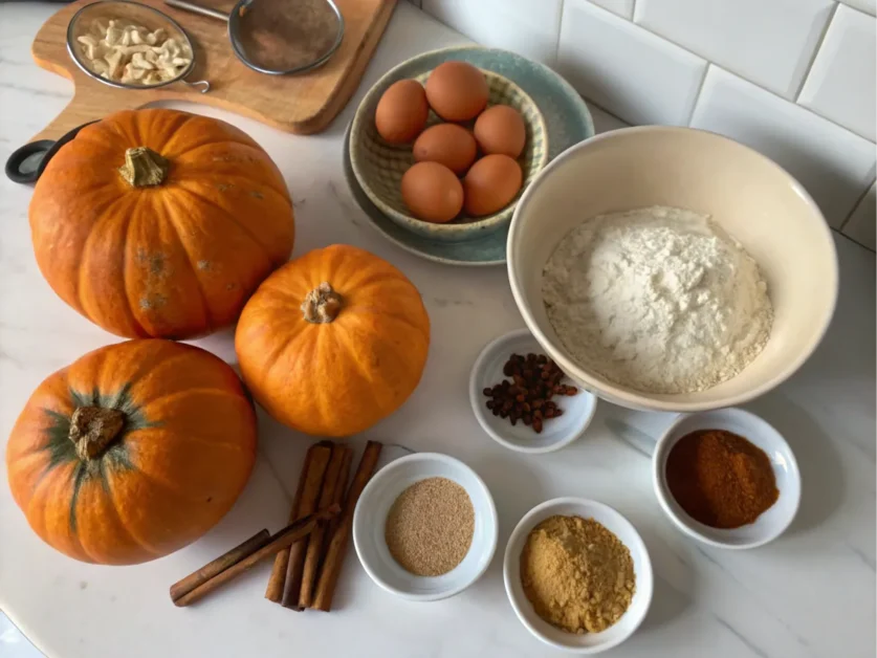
| the white ceramic bowl at 693,189 camera range (cm) | 73 |
| farther from lens, the teal ceramic bowl at 398,159 or the small white dish at 377,523 | teal ceramic bowl |
| camera range to the cinnamon stick at 344,529 (cm) | 69 |
